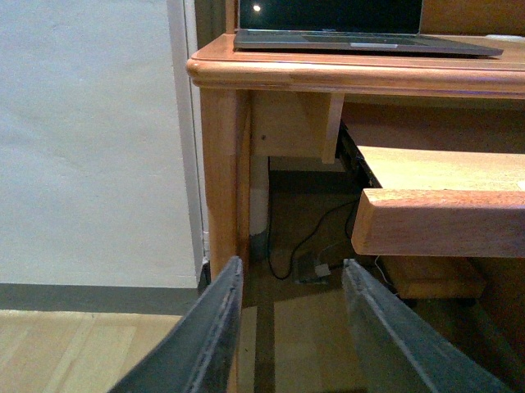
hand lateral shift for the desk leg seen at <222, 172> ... left 5.4 centimeters
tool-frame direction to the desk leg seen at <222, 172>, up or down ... down
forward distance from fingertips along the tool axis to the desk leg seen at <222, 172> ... 26.4 centimeters
